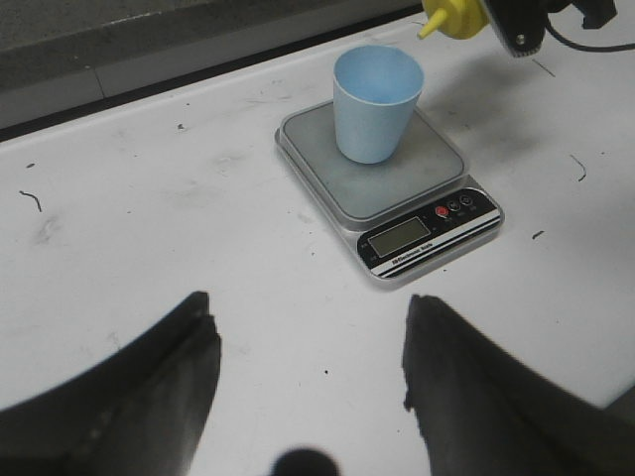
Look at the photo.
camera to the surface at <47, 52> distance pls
44.8 cm

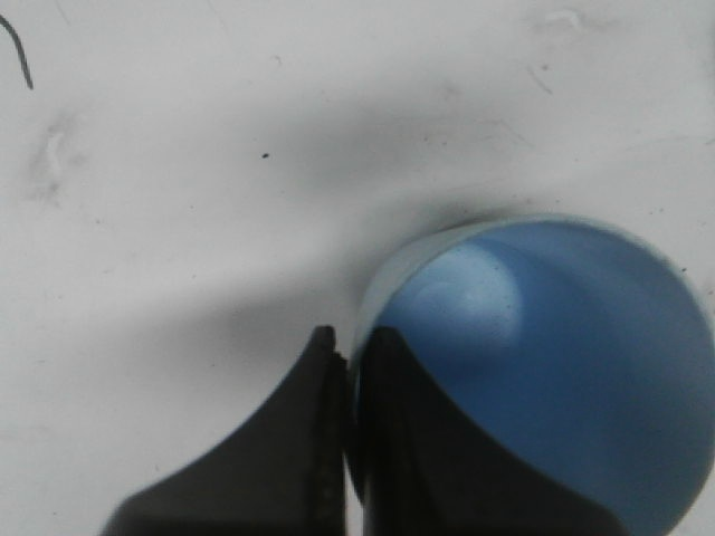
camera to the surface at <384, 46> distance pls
17.9 cm

